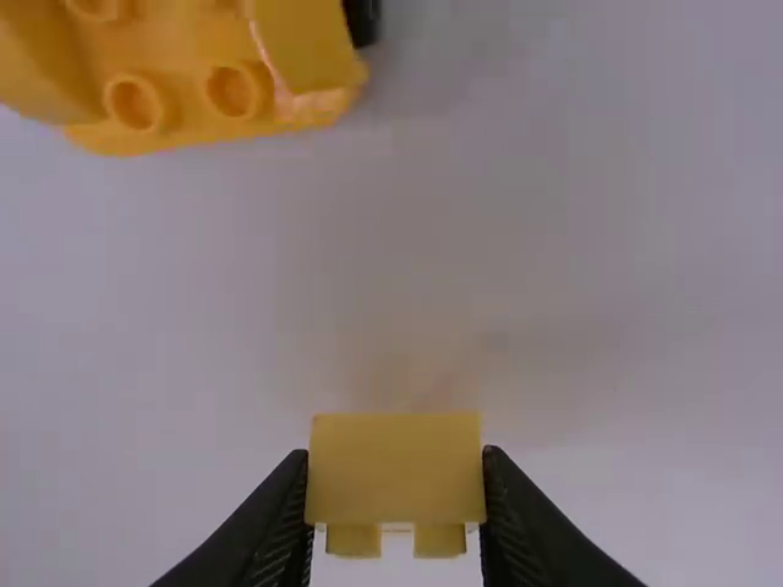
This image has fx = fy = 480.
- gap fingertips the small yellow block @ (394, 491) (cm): 0.8
